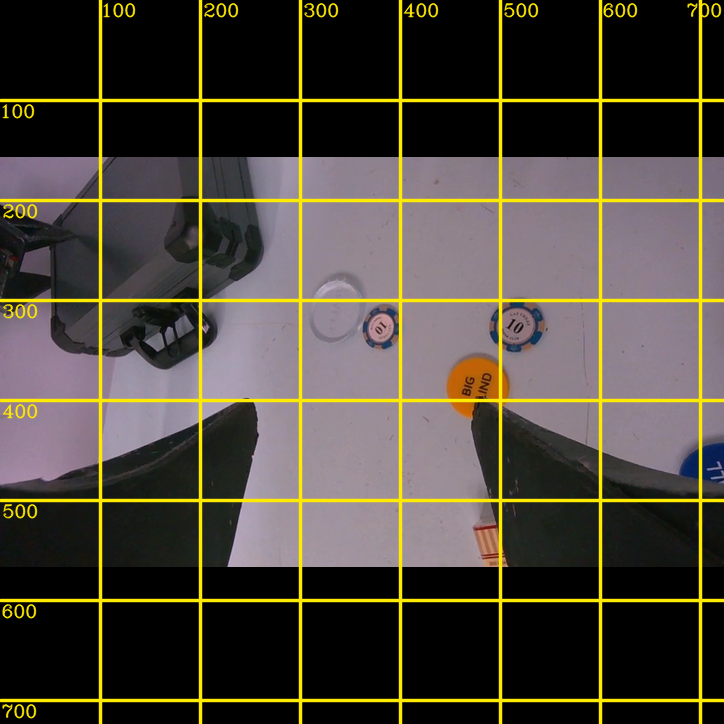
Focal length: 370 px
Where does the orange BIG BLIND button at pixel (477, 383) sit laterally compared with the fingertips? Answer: Right 9.1 centimetres.
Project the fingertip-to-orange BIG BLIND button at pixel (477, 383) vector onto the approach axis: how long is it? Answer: 9.3 centimetres.
